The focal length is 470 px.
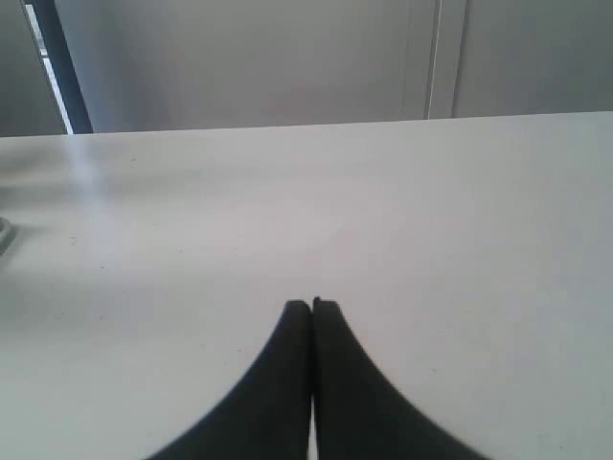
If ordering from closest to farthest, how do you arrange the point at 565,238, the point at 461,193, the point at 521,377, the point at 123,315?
the point at 521,377, the point at 123,315, the point at 565,238, the point at 461,193

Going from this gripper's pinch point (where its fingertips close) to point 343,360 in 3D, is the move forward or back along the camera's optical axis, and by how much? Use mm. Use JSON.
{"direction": "back", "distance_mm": 34}

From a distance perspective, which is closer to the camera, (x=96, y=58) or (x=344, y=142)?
(x=344, y=142)

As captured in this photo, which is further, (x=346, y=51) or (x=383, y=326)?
(x=346, y=51)

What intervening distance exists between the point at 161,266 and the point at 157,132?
379 millimetres

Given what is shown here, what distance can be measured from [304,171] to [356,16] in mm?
551

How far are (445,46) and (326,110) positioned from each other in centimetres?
29.9

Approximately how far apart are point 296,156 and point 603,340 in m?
0.422

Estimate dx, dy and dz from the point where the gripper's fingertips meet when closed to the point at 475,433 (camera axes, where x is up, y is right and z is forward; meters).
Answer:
(-0.101, 0.099, 0.161)

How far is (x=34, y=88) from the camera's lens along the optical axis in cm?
102.3

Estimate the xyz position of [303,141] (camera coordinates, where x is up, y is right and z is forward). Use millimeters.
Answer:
(101, -3, 706)

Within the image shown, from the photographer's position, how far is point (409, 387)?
1.018 ft

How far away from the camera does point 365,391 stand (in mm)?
77

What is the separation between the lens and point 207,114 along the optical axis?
3.653ft

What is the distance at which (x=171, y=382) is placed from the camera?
321 millimetres

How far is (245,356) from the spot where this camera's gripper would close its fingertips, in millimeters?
236

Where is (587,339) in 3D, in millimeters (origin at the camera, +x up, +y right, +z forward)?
(-94, 202, 341)

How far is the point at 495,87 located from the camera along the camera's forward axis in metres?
1.106

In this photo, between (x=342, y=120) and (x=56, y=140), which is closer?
(x=56, y=140)

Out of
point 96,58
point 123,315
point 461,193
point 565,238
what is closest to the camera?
point 123,315

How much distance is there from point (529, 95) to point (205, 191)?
2.886 feet

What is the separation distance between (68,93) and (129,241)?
67.8cm

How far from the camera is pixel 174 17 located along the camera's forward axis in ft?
3.268

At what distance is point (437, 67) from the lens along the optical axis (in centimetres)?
107.8

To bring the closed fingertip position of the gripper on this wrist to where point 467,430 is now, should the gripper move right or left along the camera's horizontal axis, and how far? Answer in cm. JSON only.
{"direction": "right", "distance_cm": 9.5}

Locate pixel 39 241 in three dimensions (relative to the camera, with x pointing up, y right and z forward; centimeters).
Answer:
(-3.3, -26.8, 48.2)

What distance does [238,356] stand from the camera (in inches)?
13.35
